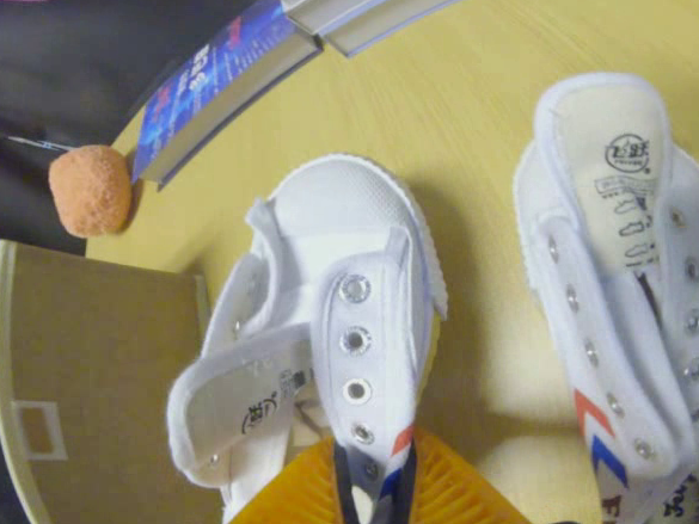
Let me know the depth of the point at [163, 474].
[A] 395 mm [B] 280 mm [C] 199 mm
[C]
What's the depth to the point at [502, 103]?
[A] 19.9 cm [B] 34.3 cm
[A]
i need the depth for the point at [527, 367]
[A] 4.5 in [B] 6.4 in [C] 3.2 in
[B]
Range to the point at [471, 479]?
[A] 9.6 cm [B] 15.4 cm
[A]
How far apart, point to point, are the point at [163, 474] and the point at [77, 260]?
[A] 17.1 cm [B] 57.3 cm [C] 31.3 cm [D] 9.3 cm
[A]
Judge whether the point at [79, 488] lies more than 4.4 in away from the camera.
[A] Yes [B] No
[A]
